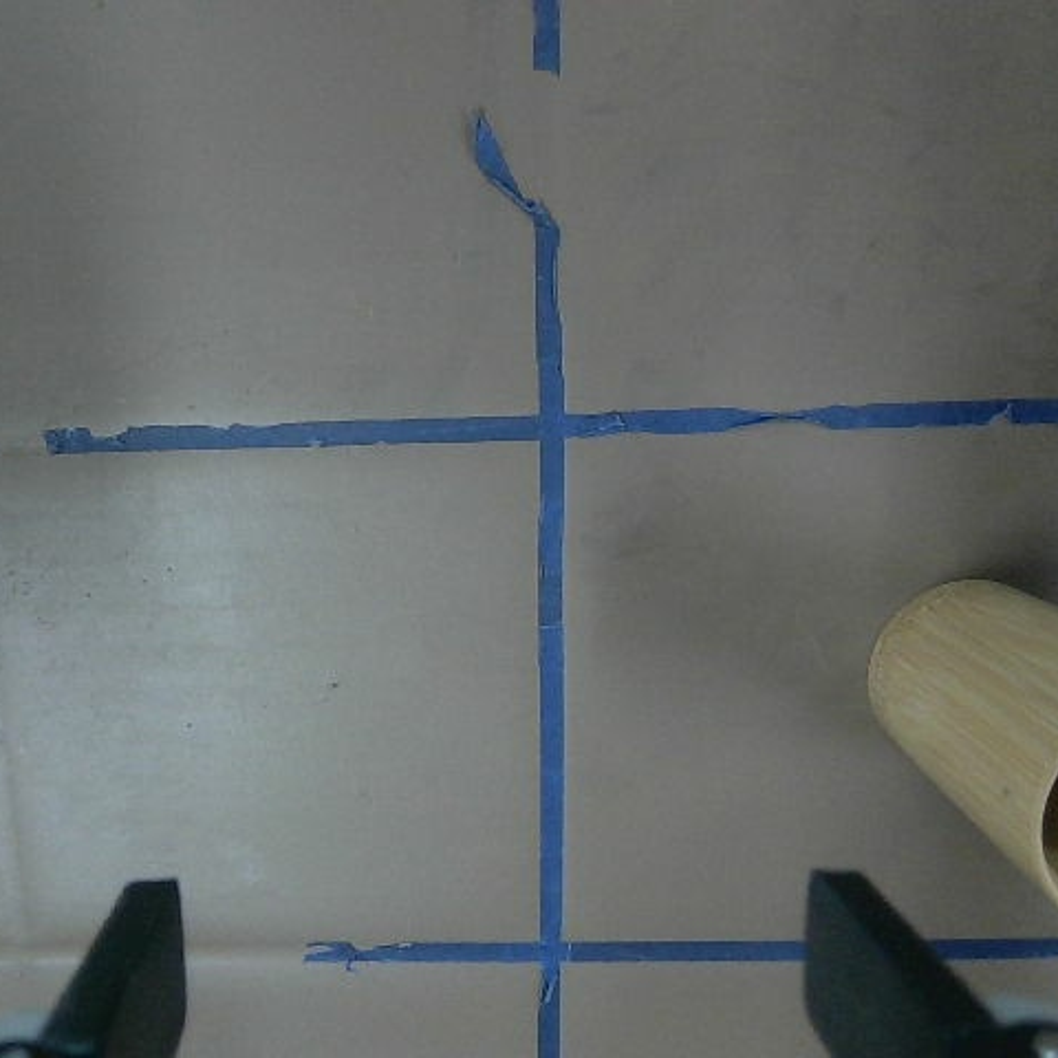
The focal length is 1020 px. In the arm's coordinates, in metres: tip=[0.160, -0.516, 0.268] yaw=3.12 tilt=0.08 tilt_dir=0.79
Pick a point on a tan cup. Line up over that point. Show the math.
Tan cup: at (988, 682)
Where the gripper would land: (479, 571)
Gap right in the image ~ 0.172 m
Gap up in the image ~ -0.024 m
Image right, in the arm's axes = (cos(yaw), sin(yaw)) = (cos(3.12), sin(3.12)) = (-1.000, 0.022)
Image up, in the arm's axes = (-sin(yaw), cos(yaw)) = (-0.022, -1.000)
Move = gap right * image right + gap up * image up = 0.172 * (-1.000, 0.022) + (-0.024) * (-0.022, -1.000) = (-0.171, 0.028) m
New position = tip + move = (0.160, -0.516) + (-0.171, 0.028) = (-0.011, -0.488) m
Distance to move = sqrt((-0.171)**2 + 0.028**2) = 0.173 m
Lined up before the move (within 0.02 m)? 0.173 >= 0.02, so no
